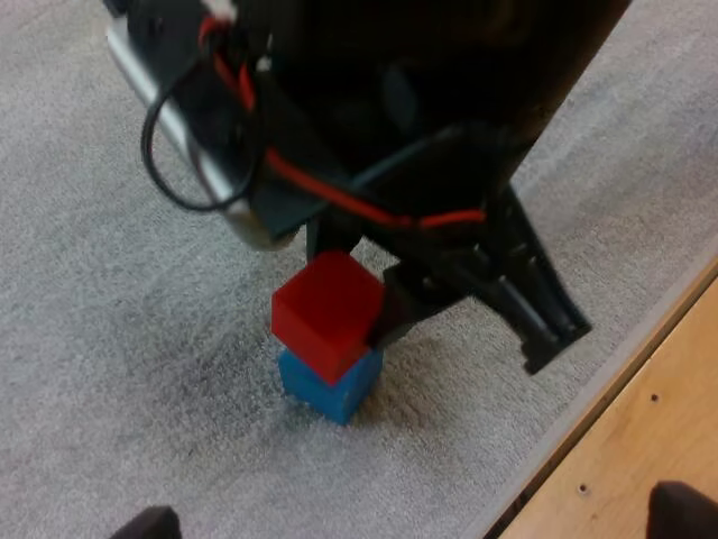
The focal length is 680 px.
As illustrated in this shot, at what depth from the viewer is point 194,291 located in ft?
0.988

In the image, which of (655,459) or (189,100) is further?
(655,459)

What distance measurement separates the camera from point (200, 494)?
0.258 meters

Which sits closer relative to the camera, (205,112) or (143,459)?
(205,112)

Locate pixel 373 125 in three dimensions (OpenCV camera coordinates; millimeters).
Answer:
(0, -37, 162)

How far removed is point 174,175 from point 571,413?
0.213 meters

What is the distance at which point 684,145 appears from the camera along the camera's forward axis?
0.371 m

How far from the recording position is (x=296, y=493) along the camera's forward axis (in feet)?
0.857

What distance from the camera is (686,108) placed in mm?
386

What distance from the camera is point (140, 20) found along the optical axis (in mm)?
167

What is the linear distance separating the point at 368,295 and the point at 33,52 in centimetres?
25.3

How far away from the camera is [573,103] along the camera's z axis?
38.3cm

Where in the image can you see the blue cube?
[330, 389]

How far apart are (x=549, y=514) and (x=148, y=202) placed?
222 millimetres

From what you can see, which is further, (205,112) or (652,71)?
(652,71)

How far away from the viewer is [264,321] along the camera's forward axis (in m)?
0.299

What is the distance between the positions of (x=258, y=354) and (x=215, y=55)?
0.541 ft

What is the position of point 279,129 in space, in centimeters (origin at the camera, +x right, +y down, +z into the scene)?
(-2.0, -3.3, 15.0)

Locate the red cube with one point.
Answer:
(325, 313)
